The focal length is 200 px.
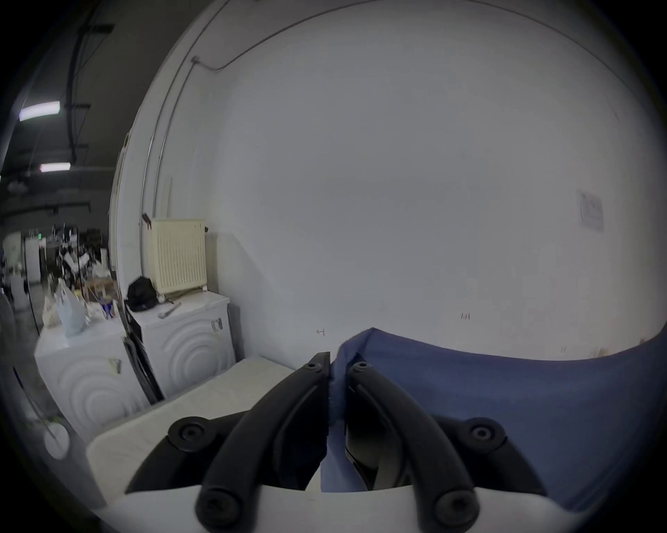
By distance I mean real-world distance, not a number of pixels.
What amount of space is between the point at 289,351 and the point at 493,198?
126.3cm

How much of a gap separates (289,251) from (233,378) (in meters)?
0.727

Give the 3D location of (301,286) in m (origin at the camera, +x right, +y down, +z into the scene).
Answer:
(-0.166, 0.099, 0.983)

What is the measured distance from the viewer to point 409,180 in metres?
0.707

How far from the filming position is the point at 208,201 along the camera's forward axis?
50.83 inches

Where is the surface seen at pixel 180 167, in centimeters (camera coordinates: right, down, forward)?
(-140.0, -91.7, 129.8)

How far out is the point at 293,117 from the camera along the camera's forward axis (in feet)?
2.917

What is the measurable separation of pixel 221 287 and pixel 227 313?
1.020 feet

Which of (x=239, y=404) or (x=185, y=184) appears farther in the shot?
(x=185, y=184)

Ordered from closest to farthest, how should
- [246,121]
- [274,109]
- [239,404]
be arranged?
[239,404], [274,109], [246,121]

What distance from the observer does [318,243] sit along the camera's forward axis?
0.915 m

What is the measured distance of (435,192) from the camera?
0.670 meters

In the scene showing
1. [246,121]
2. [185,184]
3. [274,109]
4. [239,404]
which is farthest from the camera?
[185,184]

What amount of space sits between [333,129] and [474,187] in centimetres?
68.0

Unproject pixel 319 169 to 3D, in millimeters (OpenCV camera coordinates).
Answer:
(-71, -465, 866)

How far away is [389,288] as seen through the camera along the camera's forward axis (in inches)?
31.34

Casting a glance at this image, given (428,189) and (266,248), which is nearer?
(428,189)

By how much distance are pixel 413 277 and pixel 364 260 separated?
0.217 meters

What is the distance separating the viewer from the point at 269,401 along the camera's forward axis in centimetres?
6.0

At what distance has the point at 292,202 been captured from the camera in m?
0.949

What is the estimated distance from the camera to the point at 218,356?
1011mm

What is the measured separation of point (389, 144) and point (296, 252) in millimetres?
668

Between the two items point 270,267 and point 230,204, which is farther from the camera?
point 230,204
